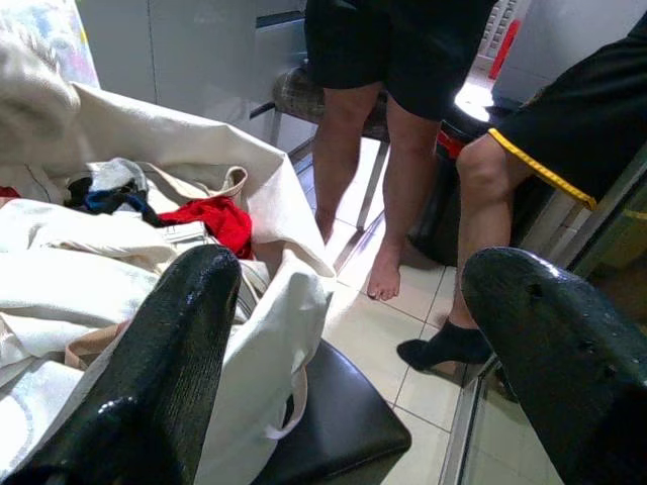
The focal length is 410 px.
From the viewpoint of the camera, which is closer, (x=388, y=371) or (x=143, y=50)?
(x=143, y=50)

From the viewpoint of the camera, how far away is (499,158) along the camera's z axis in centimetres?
70.6

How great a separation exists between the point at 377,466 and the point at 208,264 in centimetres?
55.3

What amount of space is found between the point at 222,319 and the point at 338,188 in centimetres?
104.8

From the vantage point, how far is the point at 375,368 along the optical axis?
954mm

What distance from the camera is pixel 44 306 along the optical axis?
238 millimetres

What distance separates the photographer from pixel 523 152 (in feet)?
2.228

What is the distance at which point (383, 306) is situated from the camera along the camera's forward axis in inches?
42.70

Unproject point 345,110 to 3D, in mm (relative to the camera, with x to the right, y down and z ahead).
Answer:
(52, -301, 953)

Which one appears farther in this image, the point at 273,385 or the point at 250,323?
the point at 273,385

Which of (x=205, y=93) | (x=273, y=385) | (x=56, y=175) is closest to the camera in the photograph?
(x=273, y=385)

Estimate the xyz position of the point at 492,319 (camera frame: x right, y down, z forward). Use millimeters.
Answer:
(38, 18, 92)

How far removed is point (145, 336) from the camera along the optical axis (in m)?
0.063

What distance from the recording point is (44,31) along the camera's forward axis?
50.9 centimetres

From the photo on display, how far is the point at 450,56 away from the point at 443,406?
740 mm

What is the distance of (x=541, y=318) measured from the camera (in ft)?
0.246

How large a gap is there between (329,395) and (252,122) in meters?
0.834

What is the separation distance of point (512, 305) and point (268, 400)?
10.79 inches

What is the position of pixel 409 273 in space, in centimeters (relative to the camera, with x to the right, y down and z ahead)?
(25.4, 9.8, 119.3)

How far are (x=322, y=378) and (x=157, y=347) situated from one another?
0.539 m

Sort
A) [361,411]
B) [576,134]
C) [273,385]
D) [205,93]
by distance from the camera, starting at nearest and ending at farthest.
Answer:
[273,385], [361,411], [576,134], [205,93]

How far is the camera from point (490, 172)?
720 millimetres

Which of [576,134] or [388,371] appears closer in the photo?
[576,134]
